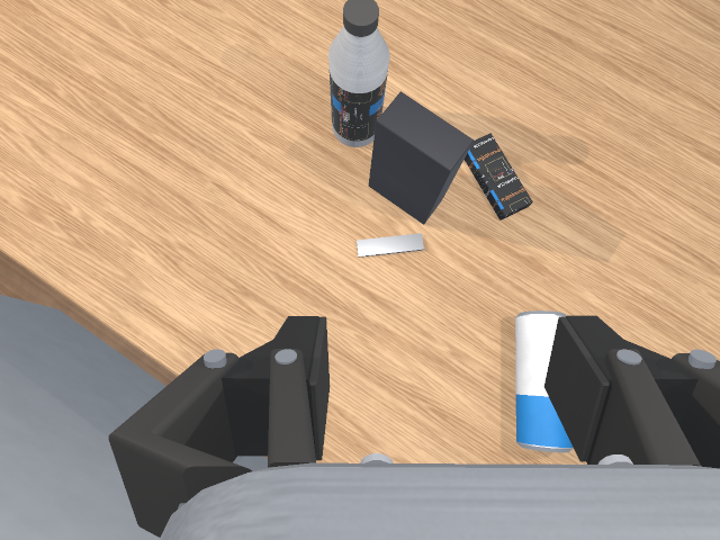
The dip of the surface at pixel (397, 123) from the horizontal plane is 0 degrees.
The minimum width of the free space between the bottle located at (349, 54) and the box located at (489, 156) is 9.9cm.
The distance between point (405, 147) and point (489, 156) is 16.9cm.
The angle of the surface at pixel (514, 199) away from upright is 90 degrees.
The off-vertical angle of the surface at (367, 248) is 90 degrees.
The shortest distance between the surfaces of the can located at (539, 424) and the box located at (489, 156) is 11.0cm.
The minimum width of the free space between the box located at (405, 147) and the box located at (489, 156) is 4.9cm.
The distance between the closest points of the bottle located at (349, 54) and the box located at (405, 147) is 3.2cm.
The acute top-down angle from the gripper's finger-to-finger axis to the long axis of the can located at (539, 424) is 86 degrees.
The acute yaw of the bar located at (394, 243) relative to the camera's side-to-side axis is 7 degrees.
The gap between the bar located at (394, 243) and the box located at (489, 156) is 9.0cm.
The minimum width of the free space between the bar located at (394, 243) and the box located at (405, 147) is 1.2cm.
